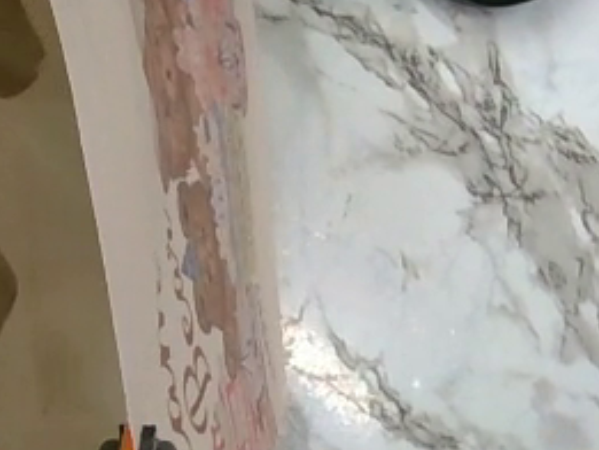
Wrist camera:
* **nearest to cam (the spot at pixel <131, 437>|the spot at pixel <512, 322>):** The spot at pixel <131, 437>.
* **the spot at pixel <389, 260> distance from viewpoint:** 44.3 centimetres.
* **distance from camera to the spot at pixel <439, 304>:** 44.5 centimetres.
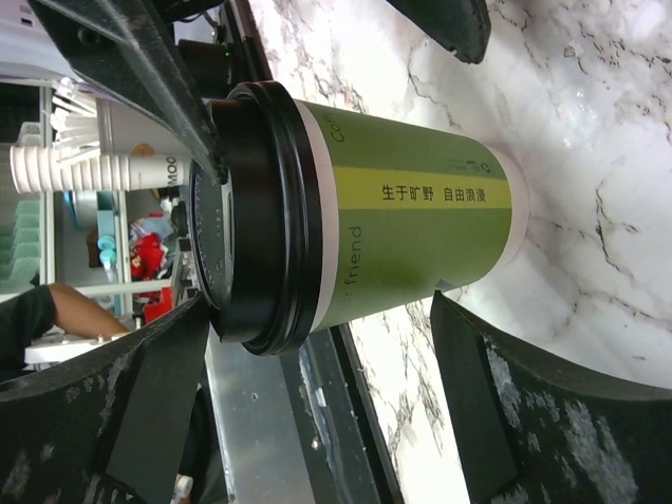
* **nearest to cam (the spot at pixel <62, 120>|the spot at pixel <7, 208>):** The spot at pixel <62, 120>.
* **the spot at pixel <400, 266> distance from viewpoint:** 13.2 centimetres.
* **distance from camera to the spot at pixel <117, 453>:** 8.6 centimetres.
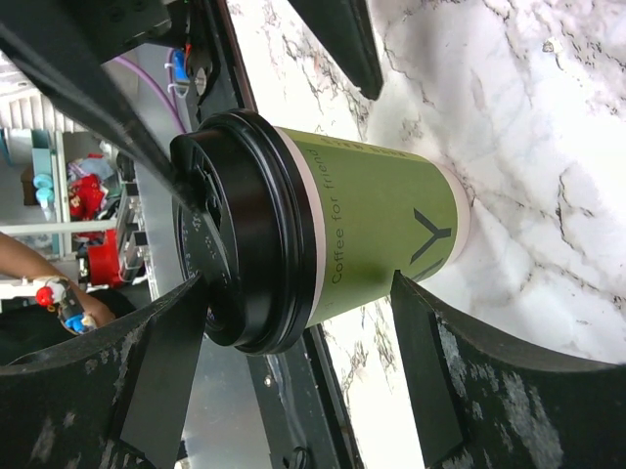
* **nearest to cam (the spot at pixel <596, 158>|the spot at pixel <267, 414>):** The spot at pixel <596, 158>.
* **the spot at pixel <335, 143> distance from viewpoint:** 14.8 centimetres.
* **distance from camera to the spot at pixel <26, 62>:** 13.0 centimetres.
